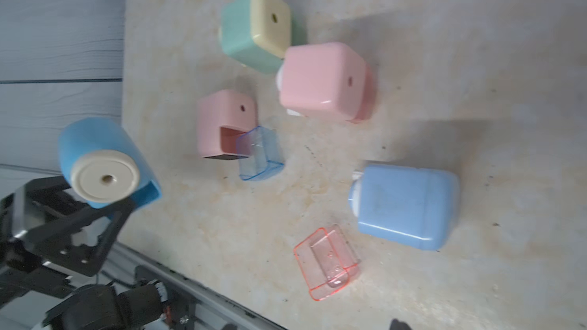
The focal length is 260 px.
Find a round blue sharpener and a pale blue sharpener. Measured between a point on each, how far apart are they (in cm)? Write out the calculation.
Round blue sharpener: pixel (102, 160), depth ≈ 22.8 cm
Pale blue sharpener: pixel (406, 205), depth ≈ 18.7 cm
Offset in the image plane ≈ 25.1 cm
Depth offset = 22.8 − 18.7 = 4.1 cm
Total distance = √(offset in the image plane² + depth offset²) = √(25.1² + 4.1²) = 25.4 cm
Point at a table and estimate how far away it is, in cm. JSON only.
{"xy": [517, 50], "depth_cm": 21.4}
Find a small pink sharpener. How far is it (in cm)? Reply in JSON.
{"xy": [224, 119], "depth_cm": 32.6}
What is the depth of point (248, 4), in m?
0.27
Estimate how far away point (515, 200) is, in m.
0.22
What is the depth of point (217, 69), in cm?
41.6
